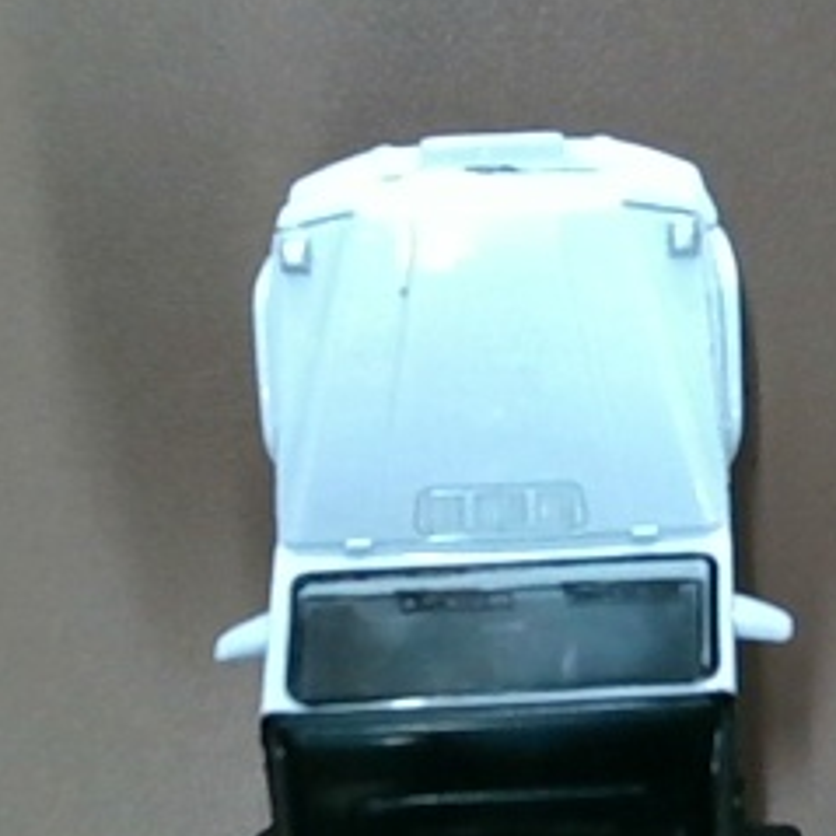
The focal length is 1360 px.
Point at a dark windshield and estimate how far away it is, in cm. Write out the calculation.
Position in the image: (540, 624)
Edges: (292, 641), (708, 619)
Size in the image = sqrt((708 - 292)^2 + (641 - 619)^2) = 417 px
Physical size: about 3.9 cm
Depth = focal length * physical size / size in the image = 1360 * 3.9 / 417 = 12.7 cm
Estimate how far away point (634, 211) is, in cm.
13.5
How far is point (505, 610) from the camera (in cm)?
12.8
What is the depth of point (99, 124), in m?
0.160
